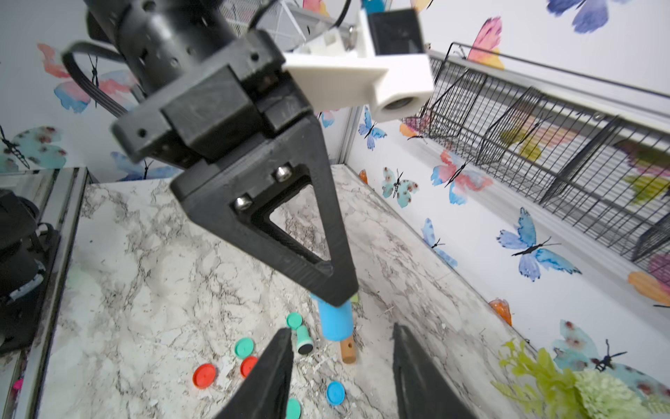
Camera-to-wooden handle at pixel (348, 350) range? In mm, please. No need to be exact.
around 359 millimetres
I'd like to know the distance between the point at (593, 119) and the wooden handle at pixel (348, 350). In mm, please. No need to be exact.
around 509 millimetres
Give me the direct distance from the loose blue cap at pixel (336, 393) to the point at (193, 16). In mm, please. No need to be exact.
around 404 millimetres
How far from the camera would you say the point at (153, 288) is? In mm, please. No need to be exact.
around 386 millimetres
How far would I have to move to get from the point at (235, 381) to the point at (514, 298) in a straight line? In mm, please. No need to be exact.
around 565 millimetres
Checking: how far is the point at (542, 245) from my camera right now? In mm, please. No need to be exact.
around 465 millimetres
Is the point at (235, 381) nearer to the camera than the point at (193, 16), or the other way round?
the point at (193, 16)
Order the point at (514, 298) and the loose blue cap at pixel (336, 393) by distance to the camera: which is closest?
the loose blue cap at pixel (336, 393)
